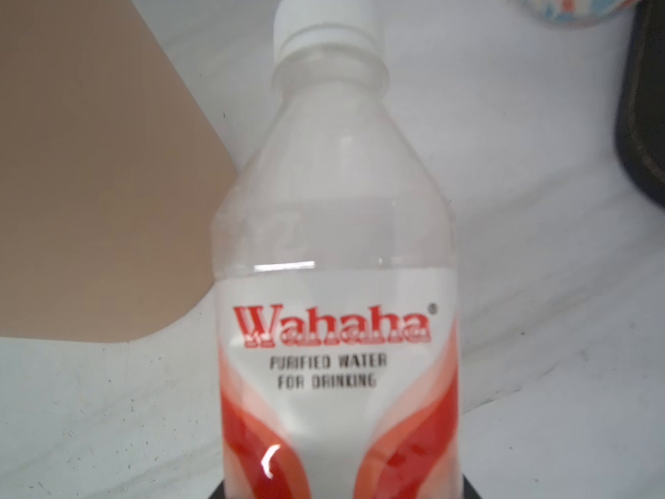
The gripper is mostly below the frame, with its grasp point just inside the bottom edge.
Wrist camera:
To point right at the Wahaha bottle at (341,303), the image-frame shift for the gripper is up.
